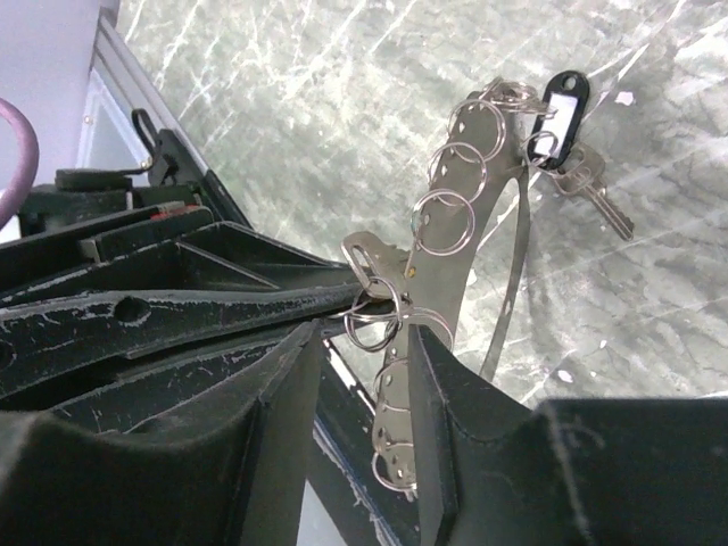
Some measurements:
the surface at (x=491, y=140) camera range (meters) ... 0.175
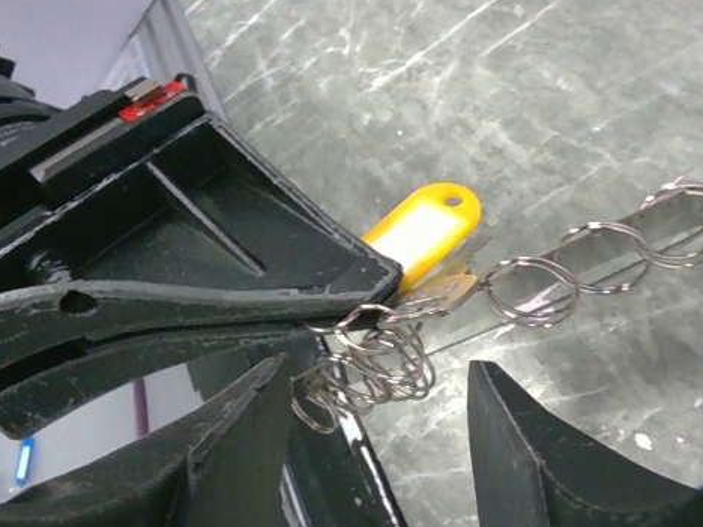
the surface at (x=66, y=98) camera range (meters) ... 0.742
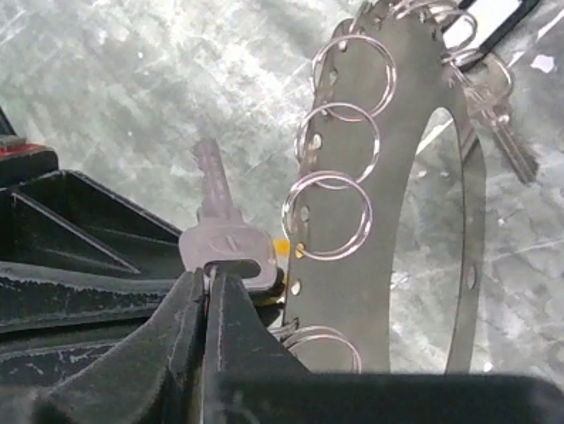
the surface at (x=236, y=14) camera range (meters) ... 0.304
